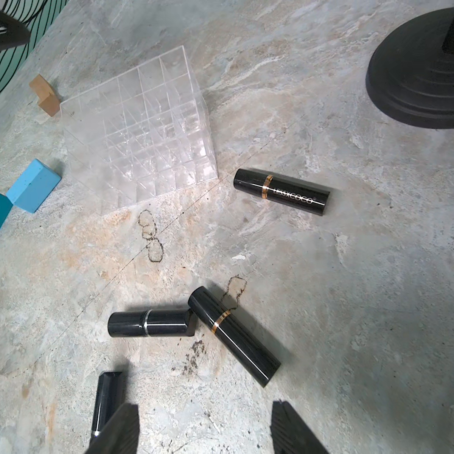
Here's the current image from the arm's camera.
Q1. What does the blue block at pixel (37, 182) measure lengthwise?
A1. 5.7 centimeters.

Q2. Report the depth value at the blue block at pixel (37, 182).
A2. 29.4 centimeters.

